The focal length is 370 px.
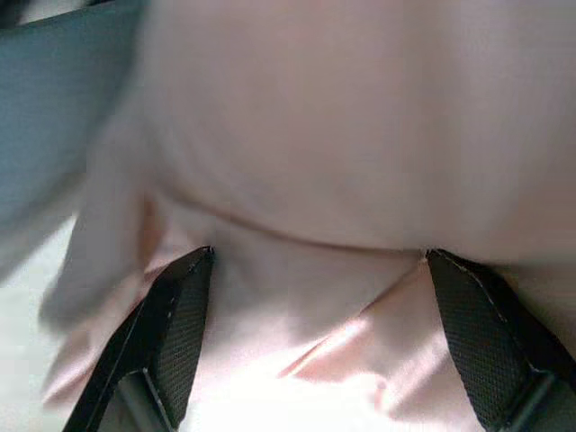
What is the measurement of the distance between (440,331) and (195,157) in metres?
0.079

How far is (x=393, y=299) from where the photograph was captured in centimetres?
9.5

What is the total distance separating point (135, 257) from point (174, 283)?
2.7 centimetres

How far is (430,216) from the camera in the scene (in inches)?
3.37

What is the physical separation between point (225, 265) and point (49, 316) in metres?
0.048

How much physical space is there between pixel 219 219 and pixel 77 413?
2.10 inches

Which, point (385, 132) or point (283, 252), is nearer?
point (385, 132)

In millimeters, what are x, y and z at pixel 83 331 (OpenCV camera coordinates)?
(-55, 32, 97)

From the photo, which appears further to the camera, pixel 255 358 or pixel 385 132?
pixel 255 358

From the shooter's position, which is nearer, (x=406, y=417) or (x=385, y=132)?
(x=385, y=132)

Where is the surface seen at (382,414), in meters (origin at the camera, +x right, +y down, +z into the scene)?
(0.029, 0.062, 0.109)

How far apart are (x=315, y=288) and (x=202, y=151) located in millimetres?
46

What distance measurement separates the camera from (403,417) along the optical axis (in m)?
0.107

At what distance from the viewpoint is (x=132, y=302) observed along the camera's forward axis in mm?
99

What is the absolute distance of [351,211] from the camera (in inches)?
3.45

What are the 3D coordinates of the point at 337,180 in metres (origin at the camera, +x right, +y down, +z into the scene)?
(0.012, -0.007, 0.084)

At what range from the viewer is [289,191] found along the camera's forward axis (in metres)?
0.090

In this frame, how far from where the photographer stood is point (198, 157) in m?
0.093

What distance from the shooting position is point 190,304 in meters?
0.084

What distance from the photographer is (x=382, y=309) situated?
0.314 ft

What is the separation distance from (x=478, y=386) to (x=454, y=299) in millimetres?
19
